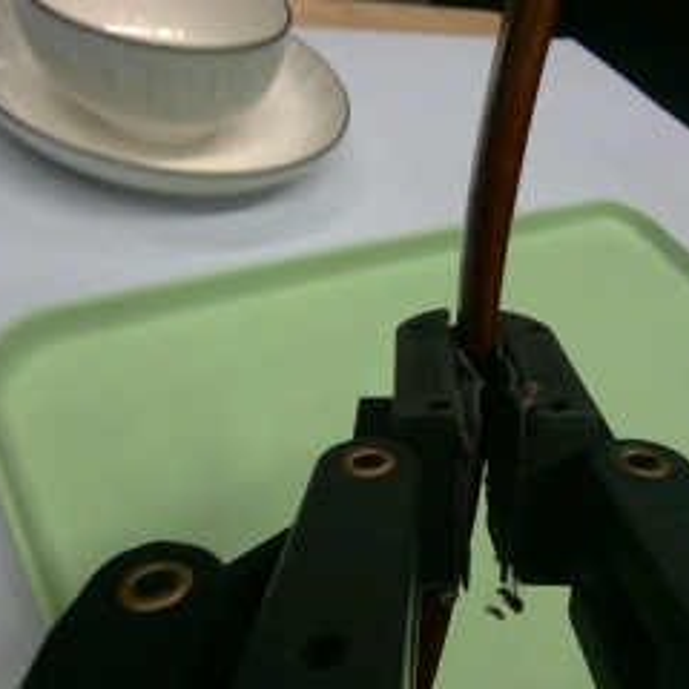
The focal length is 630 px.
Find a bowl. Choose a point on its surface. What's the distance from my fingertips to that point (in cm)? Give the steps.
Where the fingertips would meet: at (464, 386), depth: about 11.4 cm
Bowl: at (162, 64), depth: about 24.4 cm
Ahead = object depth - fingertip depth = 24.4 - 11.4 = 13.0 cm
Right of the fingertips: about -10.7 cm
Down from the fingertips: about -11.8 cm
Total distance = sqrt(ahead^2 + right^2 + down^2) = sqrt(13.0^2 + (-10.7)^2 + (-11.8)^2) = 20.6 cm
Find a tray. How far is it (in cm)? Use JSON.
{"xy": [162, 397], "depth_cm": 21.8}
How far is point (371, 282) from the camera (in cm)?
29.2
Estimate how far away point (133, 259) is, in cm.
26.0
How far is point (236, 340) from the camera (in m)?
0.245
